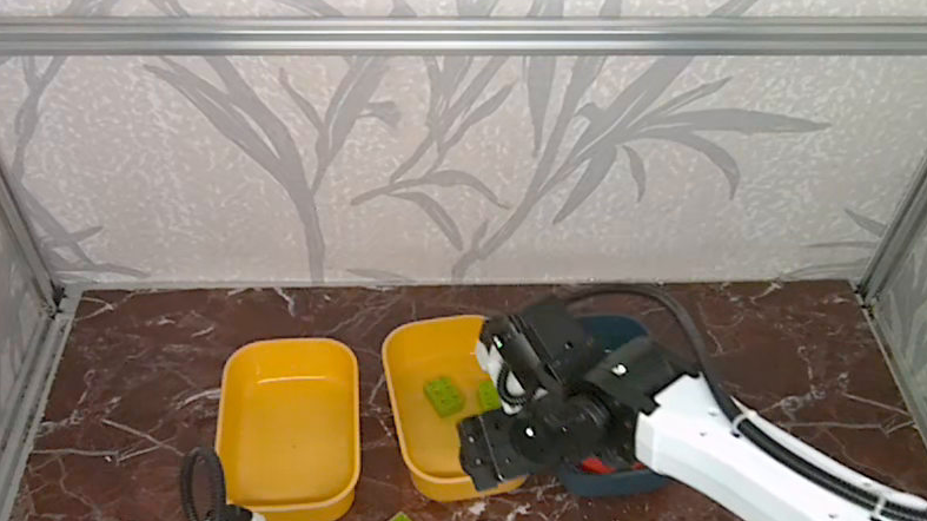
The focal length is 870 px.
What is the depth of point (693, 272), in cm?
126.7
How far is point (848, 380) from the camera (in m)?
1.132
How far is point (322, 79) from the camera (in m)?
1.027
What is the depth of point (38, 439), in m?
1.074
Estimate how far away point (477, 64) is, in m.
1.019
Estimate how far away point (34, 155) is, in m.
1.096
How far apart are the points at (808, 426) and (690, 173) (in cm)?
35.7
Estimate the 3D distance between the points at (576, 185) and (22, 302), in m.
0.790
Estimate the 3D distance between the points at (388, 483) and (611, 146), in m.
0.512
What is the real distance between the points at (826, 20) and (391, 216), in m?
0.570
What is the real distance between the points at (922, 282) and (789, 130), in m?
0.296
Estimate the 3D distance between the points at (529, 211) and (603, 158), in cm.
12.3
